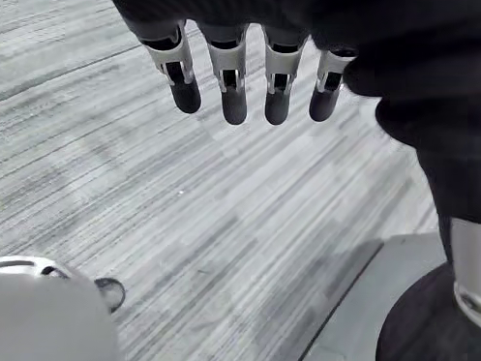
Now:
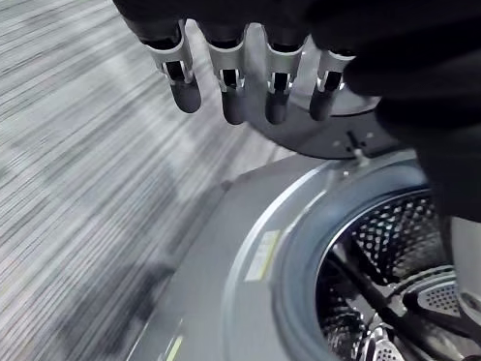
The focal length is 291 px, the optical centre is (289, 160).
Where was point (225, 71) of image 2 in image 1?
on the gripper
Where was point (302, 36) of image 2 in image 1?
on the gripper
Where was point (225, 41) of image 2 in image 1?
on the gripper
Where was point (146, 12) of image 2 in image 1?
on the gripper
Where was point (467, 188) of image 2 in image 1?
on the gripper
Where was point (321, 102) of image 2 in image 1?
on the gripper
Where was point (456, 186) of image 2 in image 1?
on the gripper
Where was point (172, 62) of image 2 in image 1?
on the gripper
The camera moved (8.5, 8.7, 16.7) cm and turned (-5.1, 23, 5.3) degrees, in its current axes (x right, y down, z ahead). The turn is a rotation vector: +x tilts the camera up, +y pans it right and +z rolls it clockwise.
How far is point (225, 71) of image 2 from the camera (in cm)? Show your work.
Same point in image 1: it moves with the camera, so can't triangulate
Depth ≈ 15.3 cm
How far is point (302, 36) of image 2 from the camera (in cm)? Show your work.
Same point in image 1: it moves with the camera, so can't triangulate
Depth ≈ 11.7 cm
